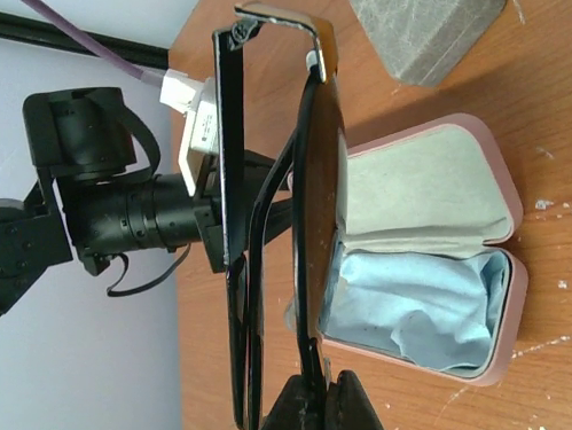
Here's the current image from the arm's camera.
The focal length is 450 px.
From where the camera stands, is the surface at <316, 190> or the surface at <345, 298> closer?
the surface at <316, 190>
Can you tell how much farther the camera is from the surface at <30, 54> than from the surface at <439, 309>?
approximately 52.1 cm
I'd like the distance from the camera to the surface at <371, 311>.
approximately 28.8 cm
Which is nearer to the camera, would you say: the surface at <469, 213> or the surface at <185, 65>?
the surface at <469, 213>
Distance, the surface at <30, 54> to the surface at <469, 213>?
approximately 77.6 cm
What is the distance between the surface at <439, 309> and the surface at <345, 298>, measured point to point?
approximately 8.8 cm
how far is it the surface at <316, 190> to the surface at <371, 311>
approximately 21.6 cm
